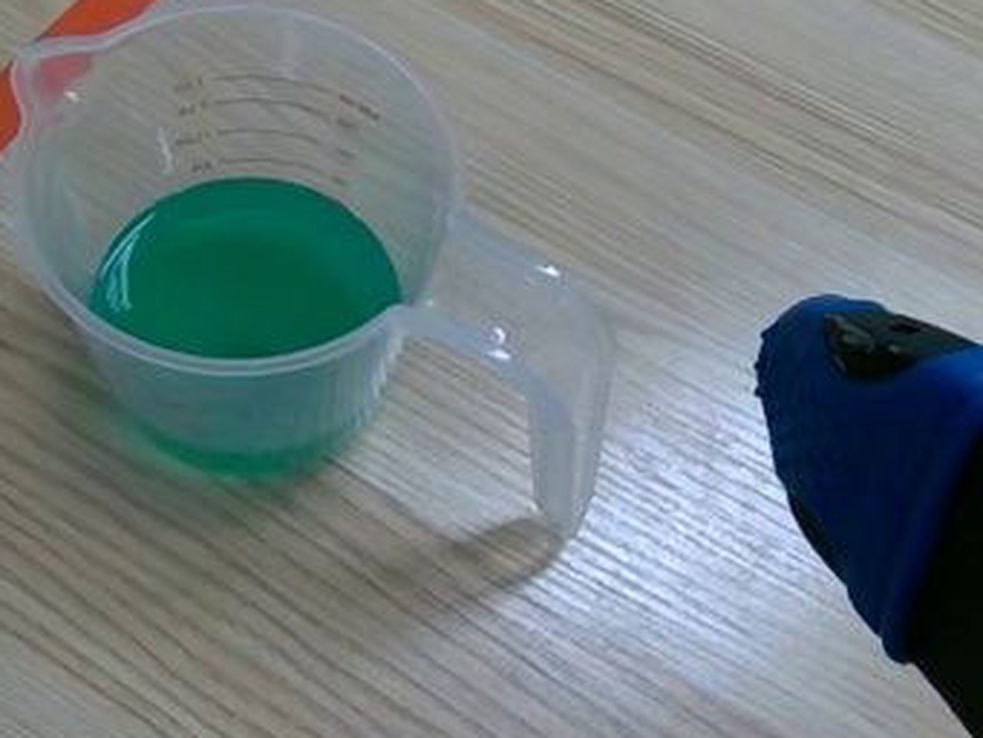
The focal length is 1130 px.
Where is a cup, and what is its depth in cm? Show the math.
Location: (203, 93)
Opposite edges: (266, 464), (351, 31)
Apparent size = sqrt((351 - 266)^2 + (464 - 31)^2) = 441 px
True size: about 10.5 cm
Distance = focal length * true size / apparent size = 1130 * 10.5 / 441 = 26.9 cm
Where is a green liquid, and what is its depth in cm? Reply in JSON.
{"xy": [243, 266], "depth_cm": 30.0}
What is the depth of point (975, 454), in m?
0.085
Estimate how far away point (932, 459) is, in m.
0.088
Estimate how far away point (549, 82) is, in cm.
36.8
